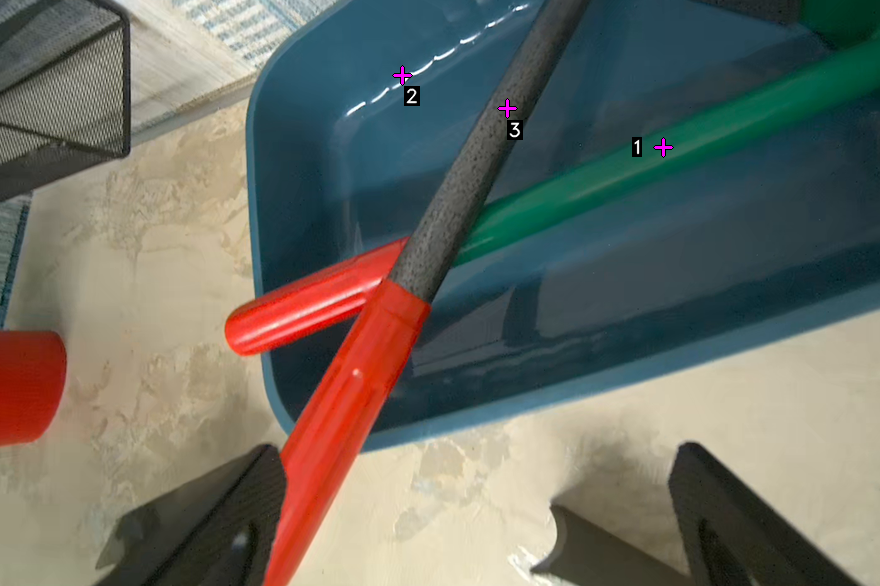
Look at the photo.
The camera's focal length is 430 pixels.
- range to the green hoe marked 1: 0.196 metres.
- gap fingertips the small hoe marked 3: 0.151 metres.
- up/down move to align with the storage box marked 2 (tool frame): 0.044 metres up.
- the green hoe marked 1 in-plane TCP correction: 0.085 metres right, then 0.033 metres up.
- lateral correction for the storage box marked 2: Left.
